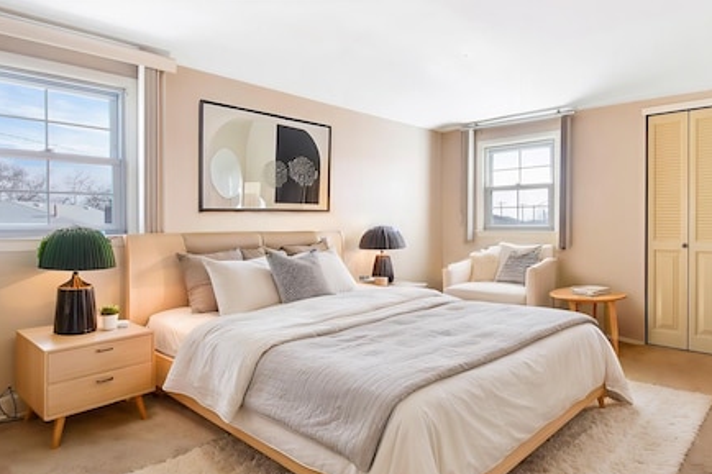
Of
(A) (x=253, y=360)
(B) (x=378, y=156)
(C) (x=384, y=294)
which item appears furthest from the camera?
(B) (x=378, y=156)

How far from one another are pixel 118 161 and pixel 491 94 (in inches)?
126

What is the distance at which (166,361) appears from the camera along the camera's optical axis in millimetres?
2942

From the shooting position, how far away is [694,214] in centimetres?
393

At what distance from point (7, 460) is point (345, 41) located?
304cm

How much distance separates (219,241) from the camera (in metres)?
3.66

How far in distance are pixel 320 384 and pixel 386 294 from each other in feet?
4.83

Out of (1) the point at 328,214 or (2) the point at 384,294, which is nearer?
(2) the point at 384,294

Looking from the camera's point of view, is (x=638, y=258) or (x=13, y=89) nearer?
(x=13, y=89)

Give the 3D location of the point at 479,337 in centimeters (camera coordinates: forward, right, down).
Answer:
(238, 65, 52)

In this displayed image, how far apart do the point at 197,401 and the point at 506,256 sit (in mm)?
3381

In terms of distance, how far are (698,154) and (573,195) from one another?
114 centimetres

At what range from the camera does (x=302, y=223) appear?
439 centimetres

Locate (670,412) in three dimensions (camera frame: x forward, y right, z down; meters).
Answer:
(2.73, 1.92, 1.07)

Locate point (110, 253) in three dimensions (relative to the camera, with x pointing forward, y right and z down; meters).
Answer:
(2.80, -1.41, 0.09)

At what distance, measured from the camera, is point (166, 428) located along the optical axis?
276 cm

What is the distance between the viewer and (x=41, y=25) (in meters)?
2.87

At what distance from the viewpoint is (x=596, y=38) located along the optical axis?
3024mm

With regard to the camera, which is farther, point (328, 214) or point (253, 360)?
point (328, 214)

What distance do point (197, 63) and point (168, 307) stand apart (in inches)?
71.6

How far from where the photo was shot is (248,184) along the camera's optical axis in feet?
13.1

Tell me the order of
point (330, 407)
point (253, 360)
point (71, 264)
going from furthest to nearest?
point (71, 264), point (253, 360), point (330, 407)

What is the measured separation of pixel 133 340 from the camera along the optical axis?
282 centimetres
